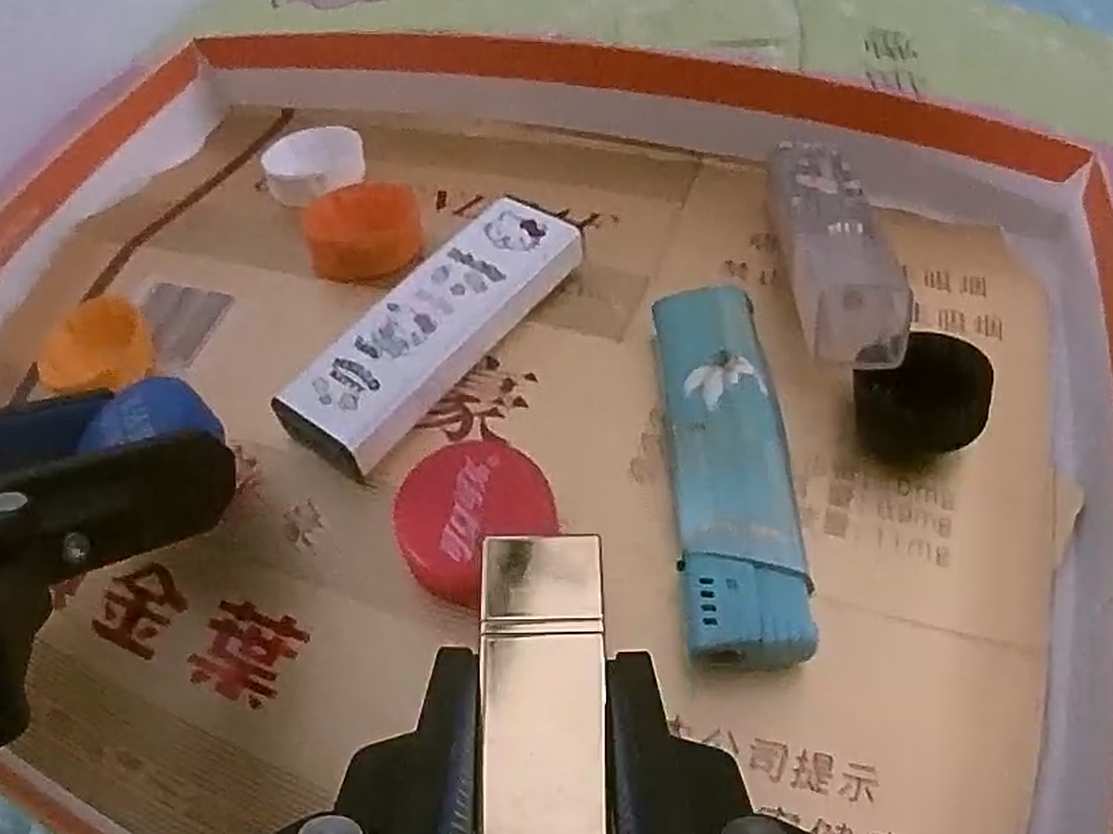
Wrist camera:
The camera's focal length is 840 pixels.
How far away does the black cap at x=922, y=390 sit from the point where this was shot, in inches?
The black cap at x=922, y=390 sits about 6.2 in away.
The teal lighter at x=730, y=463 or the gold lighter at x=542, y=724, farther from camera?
That's the teal lighter.
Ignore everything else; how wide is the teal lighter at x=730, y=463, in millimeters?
My estimate is 22 mm.
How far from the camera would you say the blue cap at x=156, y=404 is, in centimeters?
14.9 cm, roughly.
